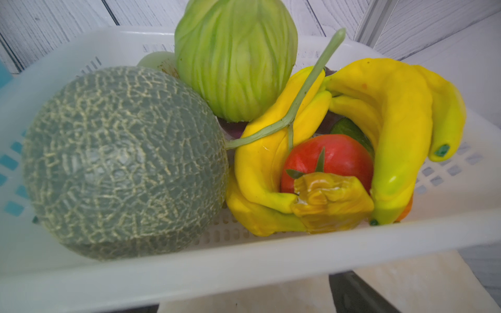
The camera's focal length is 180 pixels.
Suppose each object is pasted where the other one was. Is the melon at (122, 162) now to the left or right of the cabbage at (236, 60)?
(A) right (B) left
(A) right
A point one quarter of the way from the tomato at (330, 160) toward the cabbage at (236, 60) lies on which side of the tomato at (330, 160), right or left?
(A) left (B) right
(A) left
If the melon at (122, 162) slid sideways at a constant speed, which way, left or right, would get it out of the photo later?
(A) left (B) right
(B) right
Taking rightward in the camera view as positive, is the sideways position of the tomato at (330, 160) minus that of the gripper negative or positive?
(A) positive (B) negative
(A) positive
